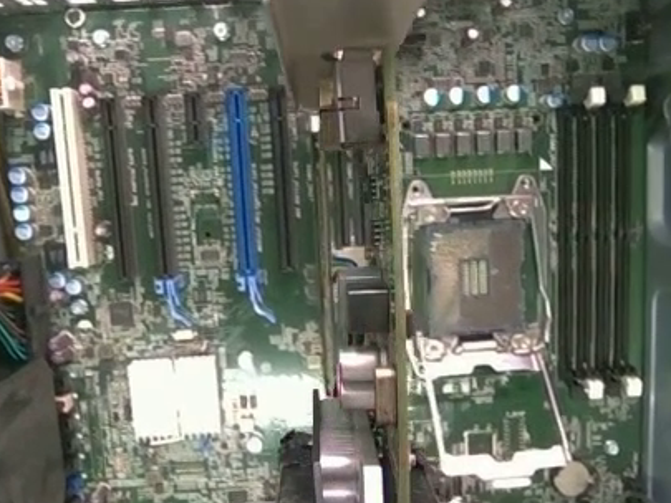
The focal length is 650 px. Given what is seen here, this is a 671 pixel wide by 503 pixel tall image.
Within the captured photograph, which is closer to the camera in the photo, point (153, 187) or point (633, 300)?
point (153, 187)

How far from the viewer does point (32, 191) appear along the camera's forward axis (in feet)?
1.04

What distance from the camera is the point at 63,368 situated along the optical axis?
0.33 m

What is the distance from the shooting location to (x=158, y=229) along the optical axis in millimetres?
324

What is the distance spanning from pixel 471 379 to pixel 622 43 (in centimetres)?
18.7

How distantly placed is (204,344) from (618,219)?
0.22 meters

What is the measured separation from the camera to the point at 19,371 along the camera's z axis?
28.0 cm

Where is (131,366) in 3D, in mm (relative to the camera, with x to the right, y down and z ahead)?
(-104, 59, 329)

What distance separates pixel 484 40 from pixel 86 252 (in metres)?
0.22

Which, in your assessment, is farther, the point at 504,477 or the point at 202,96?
the point at 202,96

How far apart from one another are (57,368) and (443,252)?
207 millimetres

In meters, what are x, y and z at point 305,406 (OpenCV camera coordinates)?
(-0.016, 0.081, 0.341)

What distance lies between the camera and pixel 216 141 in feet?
1.06

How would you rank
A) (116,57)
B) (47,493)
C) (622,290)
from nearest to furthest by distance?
(47,493) < (116,57) < (622,290)

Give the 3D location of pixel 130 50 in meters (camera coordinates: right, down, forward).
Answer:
(-0.100, -0.098, 0.317)

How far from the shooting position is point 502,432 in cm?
35.1

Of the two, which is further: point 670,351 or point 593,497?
point 593,497

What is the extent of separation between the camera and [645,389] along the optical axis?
0.35 m

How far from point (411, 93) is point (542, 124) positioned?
2.70 inches

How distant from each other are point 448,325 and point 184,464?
15.7 centimetres

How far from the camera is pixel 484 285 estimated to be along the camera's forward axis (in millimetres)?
339

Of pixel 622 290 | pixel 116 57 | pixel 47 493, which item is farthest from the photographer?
pixel 622 290

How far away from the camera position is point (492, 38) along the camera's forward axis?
32.7cm
